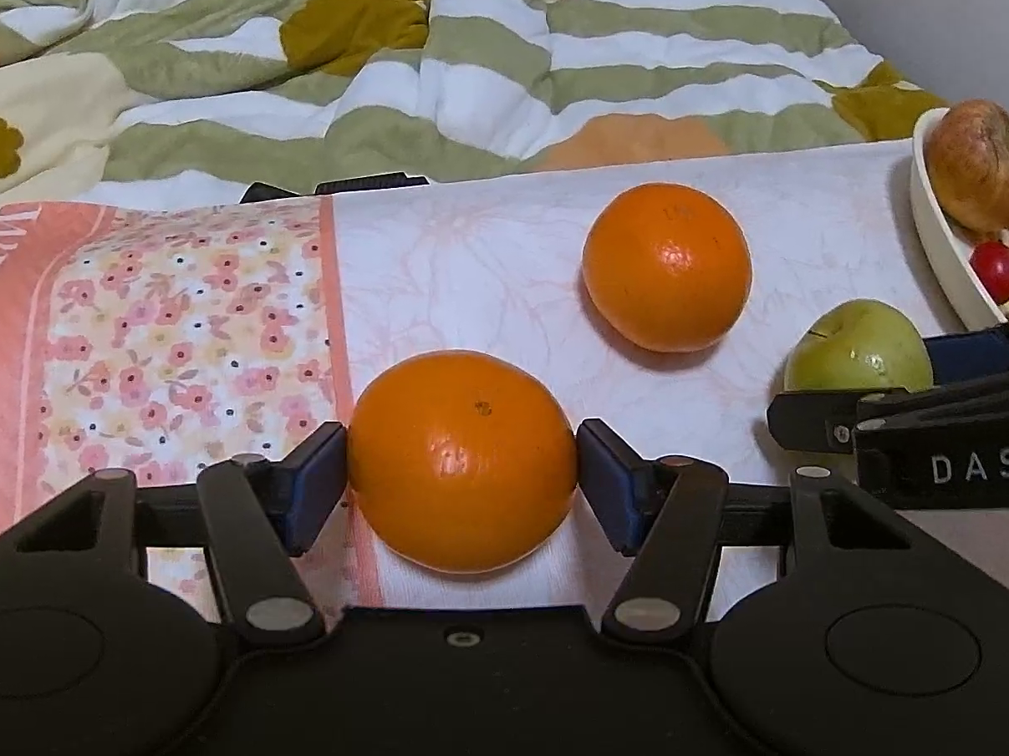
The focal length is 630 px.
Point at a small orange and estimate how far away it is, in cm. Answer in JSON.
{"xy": [463, 452], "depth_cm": 13.0}
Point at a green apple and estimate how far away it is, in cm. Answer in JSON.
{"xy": [863, 347], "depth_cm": 16.5}
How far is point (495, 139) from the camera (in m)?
0.495
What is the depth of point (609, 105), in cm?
55.8
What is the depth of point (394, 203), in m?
0.242
